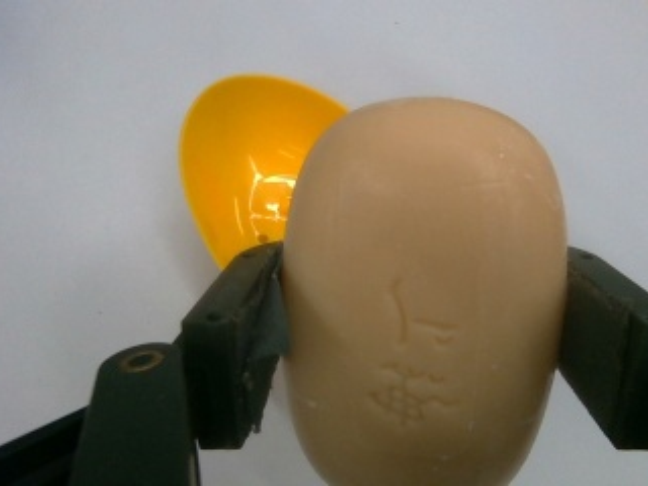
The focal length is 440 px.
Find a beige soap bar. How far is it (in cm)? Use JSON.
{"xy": [426, 244], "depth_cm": 7.3}
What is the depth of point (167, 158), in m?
0.22
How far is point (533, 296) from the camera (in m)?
0.08
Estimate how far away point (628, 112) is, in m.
0.26
